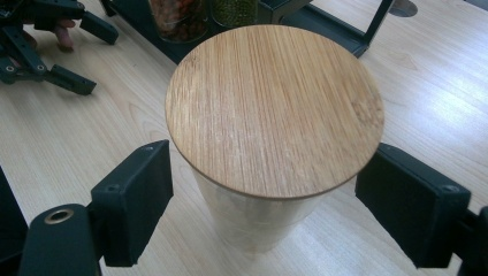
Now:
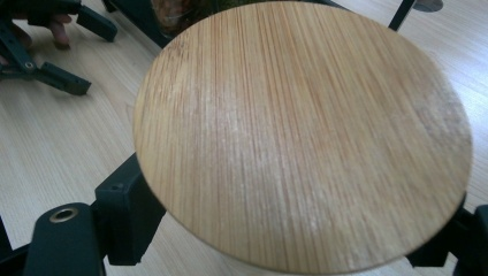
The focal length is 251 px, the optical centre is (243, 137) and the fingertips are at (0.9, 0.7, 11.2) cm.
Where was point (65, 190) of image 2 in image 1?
[76, 181]
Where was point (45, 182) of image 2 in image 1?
[57, 174]
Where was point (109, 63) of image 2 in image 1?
[111, 65]
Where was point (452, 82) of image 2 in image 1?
[423, 81]
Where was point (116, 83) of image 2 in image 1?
[119, 83]
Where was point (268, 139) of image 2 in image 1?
[255, 122]
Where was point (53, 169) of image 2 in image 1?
[64, 162]
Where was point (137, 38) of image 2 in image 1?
[136, 41]
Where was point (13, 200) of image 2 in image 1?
[29, 190]
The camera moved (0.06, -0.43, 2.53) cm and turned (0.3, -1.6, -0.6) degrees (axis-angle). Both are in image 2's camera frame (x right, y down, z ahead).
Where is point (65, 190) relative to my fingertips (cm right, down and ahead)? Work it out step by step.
Same point in image 1: (76, 181)
Lens distortion: small
Corrected for the turn = (76, 181) rotated by (-0.3, 1.6, 0.6) degrees = (85, 180)
Shift in x = 85 − 65 = 20 px
Pixels from centre = 85 − 243 = -158 px
Depth = (focal length × move right − pixels from centre × move ahead) ÷ shift = (251 × 0.06 − (-158) × 2.53) ÷ 20 = (15.06 − (-399.74)) ÷ 20 = 414.8 ÷ 20 = 20.7 cm
Right of the camera ≈ -14.9 cm
Down from the camera ≈ 4.4 cm
Offset = (right, down, depth) − fingertips = (-14.9, 4.4, 20.7) − (0.9, 0.7, 11.2) = (-15.8, 3.7, 9.5) cm
Is that point where the fingertips would close? no
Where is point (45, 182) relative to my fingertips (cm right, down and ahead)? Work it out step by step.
Same point in image 1: (57, 174)
Lens distortion: small
Corrected for the turn = (57, 174) rotated by (-0.3, 1.6, 0.6) degrees = (67, 173)
Shift in x = 67 − 45 = 22 px
Pixels from centre = 67 − 243 = -176 px
Depth = (focal length × move right − pixels from centre × move ahead) ÷ shift = (251 × 0.06 − (-176) × 2.53) ÷ 22 = (15.06 − (-445.28)) ÷ 22 = 460.34 ÷ 22 = 20.9 cm
Right of the camera ≈ -16.7 cm
Down from the camera ≈ 3.8 cm
Offset = (right, down, depth) − fingertips = (-16.7, 3.8, 20.9) − (0.9, 0.7, 11.2) = (-17.6, 3.1, 9.7) cm
Is that point where the fingertips would close? no
